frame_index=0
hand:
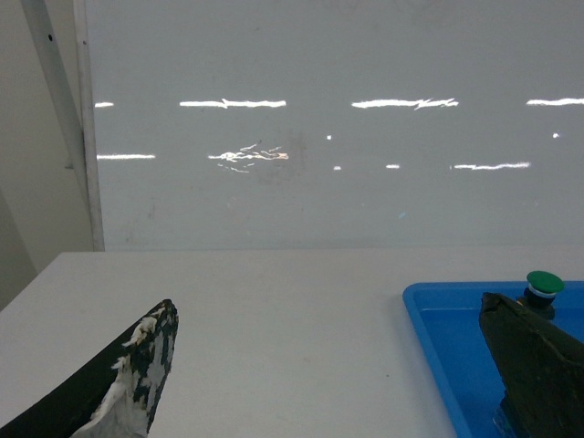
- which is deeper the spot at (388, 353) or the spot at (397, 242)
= spot at (397, 242)
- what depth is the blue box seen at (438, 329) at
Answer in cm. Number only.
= 46.3
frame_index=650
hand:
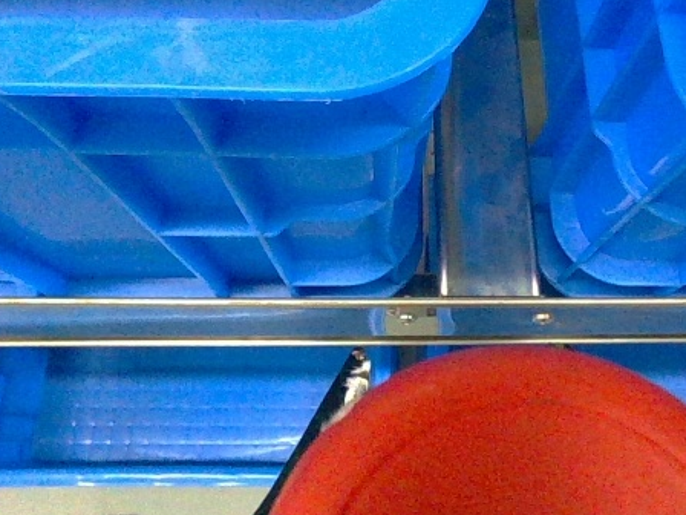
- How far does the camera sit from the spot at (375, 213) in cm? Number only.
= 16.9
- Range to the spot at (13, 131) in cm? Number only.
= 11.9
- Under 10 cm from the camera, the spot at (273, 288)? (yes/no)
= no
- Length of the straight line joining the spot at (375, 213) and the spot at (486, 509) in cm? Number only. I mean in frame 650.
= 10.8
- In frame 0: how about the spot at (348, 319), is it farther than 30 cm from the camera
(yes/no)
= yes
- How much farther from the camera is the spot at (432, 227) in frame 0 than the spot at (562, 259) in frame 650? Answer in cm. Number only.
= 43.7
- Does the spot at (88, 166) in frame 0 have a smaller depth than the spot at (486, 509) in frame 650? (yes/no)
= no
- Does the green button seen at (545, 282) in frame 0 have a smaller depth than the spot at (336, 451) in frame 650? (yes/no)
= no
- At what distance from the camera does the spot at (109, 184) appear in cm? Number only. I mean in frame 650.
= 13.3
